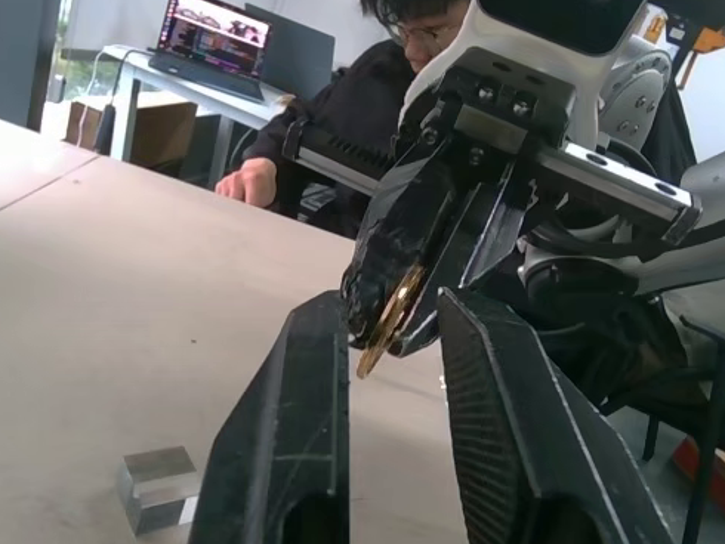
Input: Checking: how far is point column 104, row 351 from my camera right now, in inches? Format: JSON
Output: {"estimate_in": 13.0}
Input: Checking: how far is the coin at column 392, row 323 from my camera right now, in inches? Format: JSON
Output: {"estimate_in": 4.6}
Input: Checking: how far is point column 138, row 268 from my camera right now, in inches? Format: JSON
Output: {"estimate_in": 17.0}
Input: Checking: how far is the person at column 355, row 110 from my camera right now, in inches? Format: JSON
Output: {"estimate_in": 38.1}
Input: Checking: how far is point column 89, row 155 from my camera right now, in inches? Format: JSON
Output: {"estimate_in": 23.2}
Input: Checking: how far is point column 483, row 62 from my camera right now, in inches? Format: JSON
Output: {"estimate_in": 6.4}
